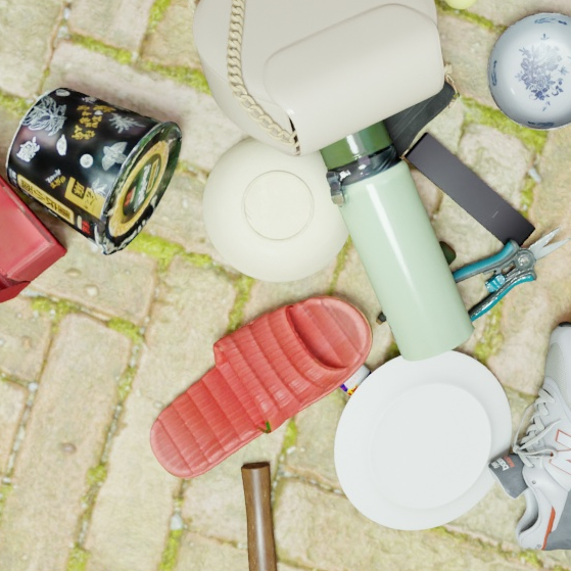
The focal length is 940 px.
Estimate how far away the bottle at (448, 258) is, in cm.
94.3
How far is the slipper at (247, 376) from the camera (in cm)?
89.6
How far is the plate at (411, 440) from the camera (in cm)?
92.9
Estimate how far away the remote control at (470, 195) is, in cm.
95.2
